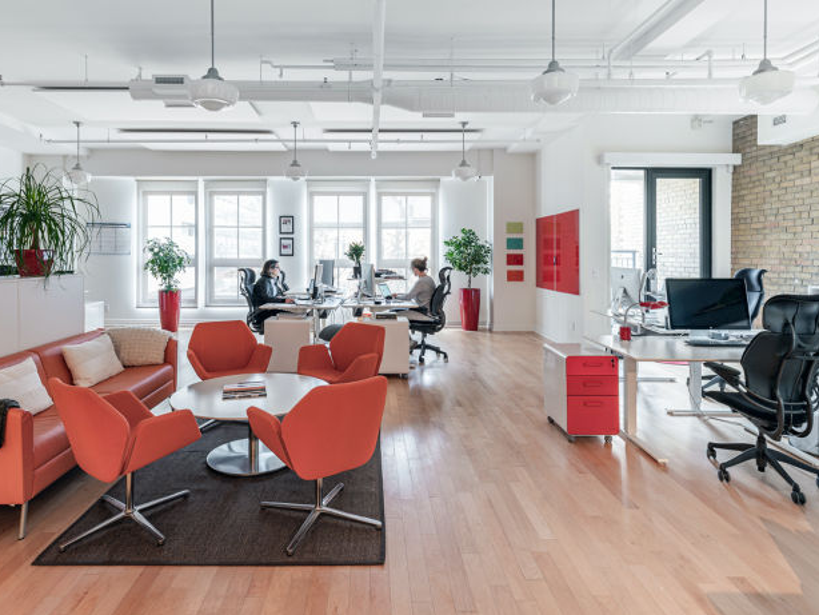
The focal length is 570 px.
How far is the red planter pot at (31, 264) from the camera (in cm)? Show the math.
Edge pixels: (15, 262), (53, 262)
Actual span ≈ 29.3 cm
Span in the image = 53 − 15 = 38 px
Distance = focal length × actual span ÷ span in the image = 570 × 29.3 ÷ 38 = 439.5 cm
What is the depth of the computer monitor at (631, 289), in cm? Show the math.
Edge pixels: (617, 267), (617, 309)
Actual span ≈ 39.7 cm
Span in the image = 309 − 267 = 42 px
Distance = focal length × actual span ÷ span in the image = 570 × 39.7 ÷ 42 = 538.8 cm
